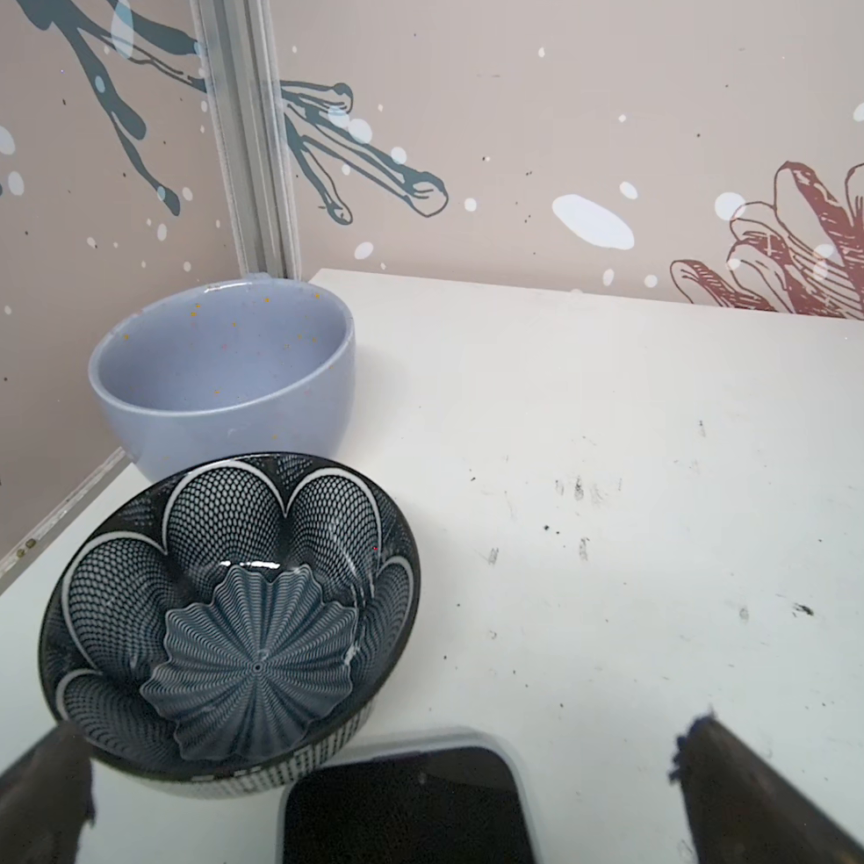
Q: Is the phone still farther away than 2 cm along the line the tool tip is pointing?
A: Yes.
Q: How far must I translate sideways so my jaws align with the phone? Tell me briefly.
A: Roughly 0.8 cm to the right for the phone.
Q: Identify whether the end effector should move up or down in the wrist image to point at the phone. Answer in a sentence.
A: The answer is down.
